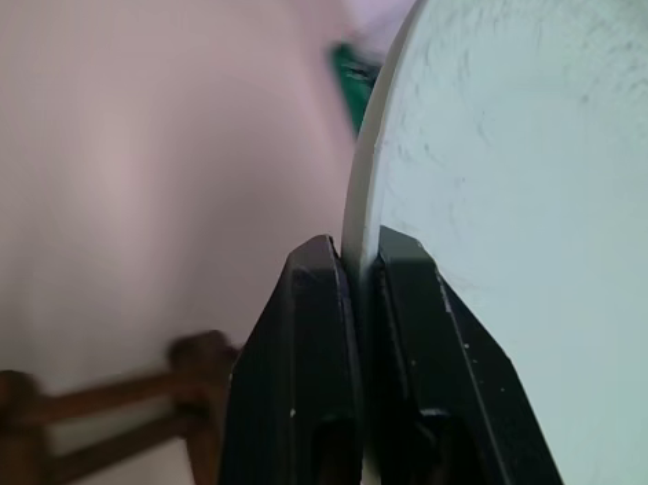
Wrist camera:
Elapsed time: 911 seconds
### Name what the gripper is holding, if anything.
the rim of a pale, round plate-like object

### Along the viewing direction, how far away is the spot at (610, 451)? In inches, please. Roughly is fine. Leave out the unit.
6

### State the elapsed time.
911 seconds

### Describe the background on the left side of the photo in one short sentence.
There is a blurry, pale pinkish surface with a brown wooden-looking object near the bottom.

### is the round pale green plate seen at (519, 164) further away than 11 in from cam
no

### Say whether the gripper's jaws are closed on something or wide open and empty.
closed on something

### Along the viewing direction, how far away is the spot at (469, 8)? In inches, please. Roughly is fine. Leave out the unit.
5

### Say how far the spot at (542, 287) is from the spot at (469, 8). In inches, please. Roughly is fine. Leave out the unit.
3

